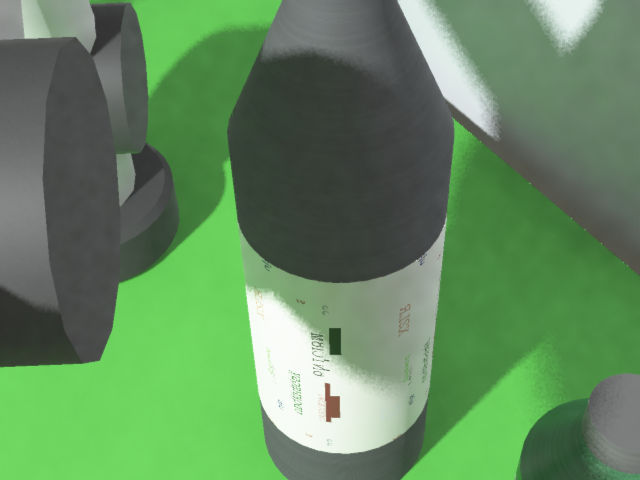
Query: Compute the depth of the spot at pixel column 131, row 26 in camera coordinates. Measure in centimeters. Answer in JSON.
Result: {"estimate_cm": 47.5}
Query: Depth estimate for the spot at pixel column 465, row 57, please. Measure in centimeters. Answer in JSON.
Result: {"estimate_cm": 61.0}
Query: Estimate depth: the spot at pixel column 149, row 198. Measure in centimeters. Answer in JSON.
Result: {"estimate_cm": 52.2}
Query: Where along the depth axis is the spot at pixel column 159, row 215, counting from the camera, in centimeters? Answer in JSON.
Result: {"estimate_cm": 51.9}
Query: Check which of the spot at pixel column 20, row 450 and the spot at pixel column 260, row 294 is farther from the camera. Answer in JSON.
Result: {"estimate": "spot at pixel column 20, row 450"}
Query: Need depth of the spot at pixel column 255, row 274 from the camera. Measure in centimeters. Answer in JSON.
Result: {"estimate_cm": 35.0}
Query: Based on this photo, what's the distance between the spot at pixel column 260, row 294 and the spot at pixel column 131, row 26, in centimeters? Answer in JSON.
Result: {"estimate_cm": 18.5}
Query: how far the spot at pixel column 149, row 198 from the spot at pixel column 159, row 215
Measure in centimeters. Answer in JSON.
Result: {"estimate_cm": 1.1}
